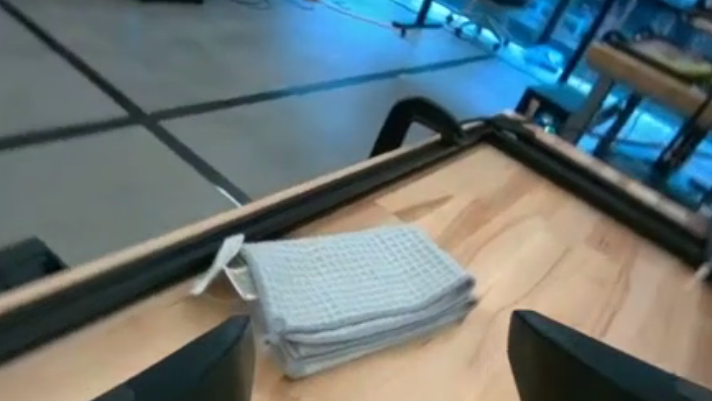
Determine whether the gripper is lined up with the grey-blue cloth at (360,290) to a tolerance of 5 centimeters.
No.

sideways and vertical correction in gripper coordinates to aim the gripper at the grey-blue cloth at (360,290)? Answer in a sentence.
Move 1.0 centimeters right and 10.7 centimeters down.

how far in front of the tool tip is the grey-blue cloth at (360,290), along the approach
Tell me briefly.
Around 25.3 centimeters to go.

